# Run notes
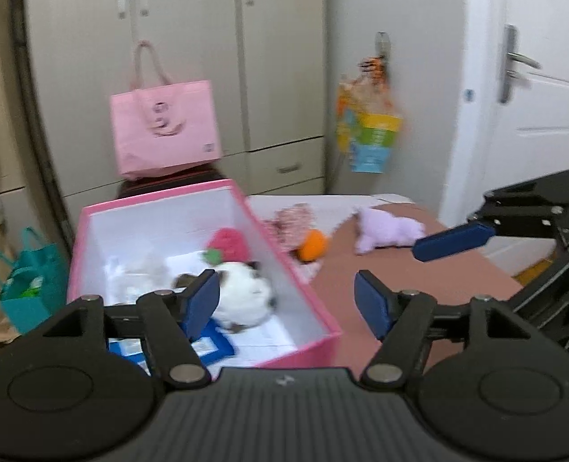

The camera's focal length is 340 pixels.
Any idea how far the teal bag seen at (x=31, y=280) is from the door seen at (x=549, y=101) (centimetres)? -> 183.2 cm.
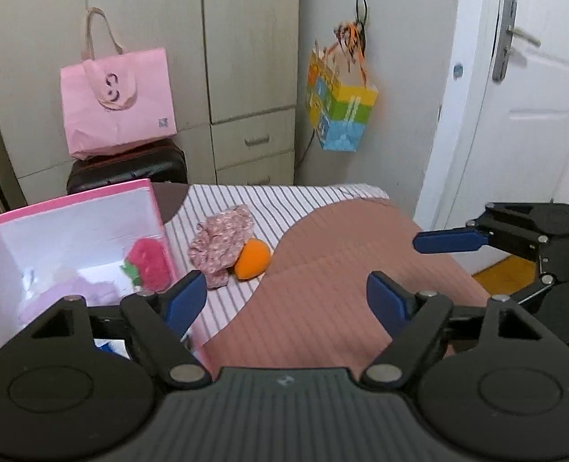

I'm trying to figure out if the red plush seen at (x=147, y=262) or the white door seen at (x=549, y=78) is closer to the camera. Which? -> The red plush.
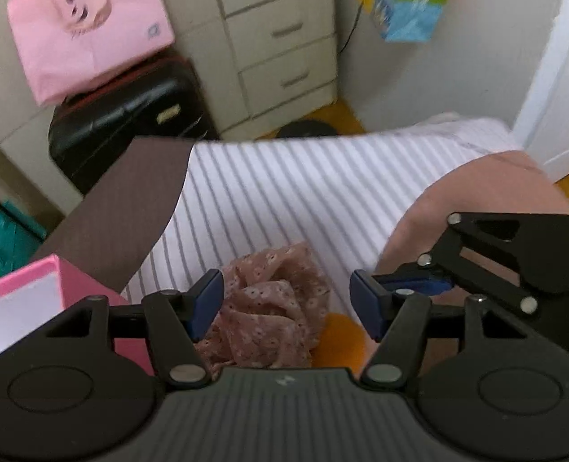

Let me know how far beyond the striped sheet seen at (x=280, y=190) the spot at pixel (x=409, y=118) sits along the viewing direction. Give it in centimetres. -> 56.8 cm.
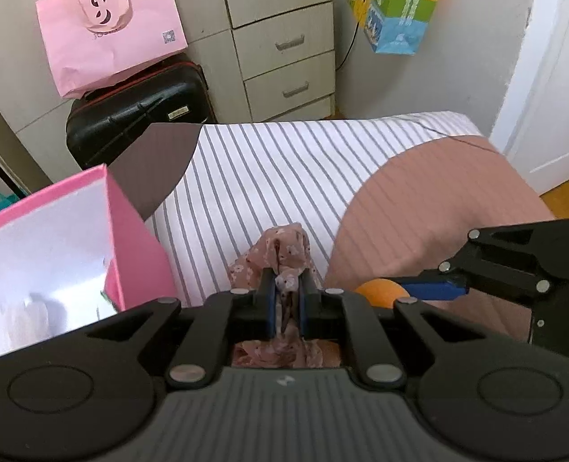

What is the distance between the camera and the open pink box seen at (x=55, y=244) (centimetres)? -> 20.6 cm.
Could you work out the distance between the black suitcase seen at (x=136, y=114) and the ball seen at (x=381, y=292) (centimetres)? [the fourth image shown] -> 66.0 cm.
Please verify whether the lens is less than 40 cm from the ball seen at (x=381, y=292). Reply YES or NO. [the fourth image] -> YES.
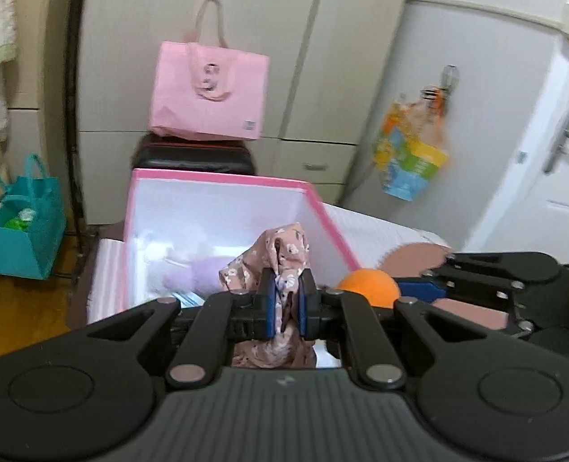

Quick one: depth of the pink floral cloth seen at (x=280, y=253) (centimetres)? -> 14.5 cm.
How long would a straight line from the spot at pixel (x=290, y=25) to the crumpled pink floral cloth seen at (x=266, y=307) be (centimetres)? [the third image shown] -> 91.8 cm.
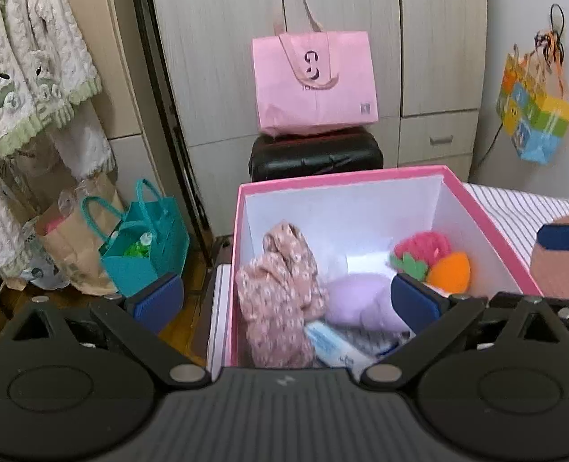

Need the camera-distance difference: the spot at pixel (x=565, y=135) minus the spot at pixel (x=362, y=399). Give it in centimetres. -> 56.7 cm.
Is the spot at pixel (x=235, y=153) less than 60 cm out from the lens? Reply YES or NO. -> NO.
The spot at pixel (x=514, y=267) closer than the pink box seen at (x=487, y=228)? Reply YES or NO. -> YES.
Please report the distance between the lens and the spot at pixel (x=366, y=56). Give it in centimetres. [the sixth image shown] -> 77.1 cm.
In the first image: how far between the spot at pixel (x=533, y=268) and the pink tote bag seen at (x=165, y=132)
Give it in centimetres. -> 173.2 cm.
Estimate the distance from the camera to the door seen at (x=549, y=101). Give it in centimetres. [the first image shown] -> 79.3 cm.
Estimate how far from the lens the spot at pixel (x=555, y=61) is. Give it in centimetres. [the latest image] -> 55.8 cm.
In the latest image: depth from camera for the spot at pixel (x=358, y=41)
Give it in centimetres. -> 76.0 cm.
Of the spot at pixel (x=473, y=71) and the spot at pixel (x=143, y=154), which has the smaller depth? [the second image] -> The spot at pixel (x=473, y=71).
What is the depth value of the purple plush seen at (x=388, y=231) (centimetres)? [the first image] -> 48.3 cm.
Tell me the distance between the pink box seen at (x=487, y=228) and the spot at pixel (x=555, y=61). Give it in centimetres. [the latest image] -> 74.0 cm.
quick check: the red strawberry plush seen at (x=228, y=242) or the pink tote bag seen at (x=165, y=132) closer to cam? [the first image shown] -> The red strawberry plush.
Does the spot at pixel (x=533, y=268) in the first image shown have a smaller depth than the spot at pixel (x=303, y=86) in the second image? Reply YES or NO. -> NO.
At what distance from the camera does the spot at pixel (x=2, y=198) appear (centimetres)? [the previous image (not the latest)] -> 75.2 cm.
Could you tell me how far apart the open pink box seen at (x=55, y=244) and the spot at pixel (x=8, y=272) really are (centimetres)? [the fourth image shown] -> 6.3 cm.
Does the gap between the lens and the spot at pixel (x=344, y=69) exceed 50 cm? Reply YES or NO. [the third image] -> YES.
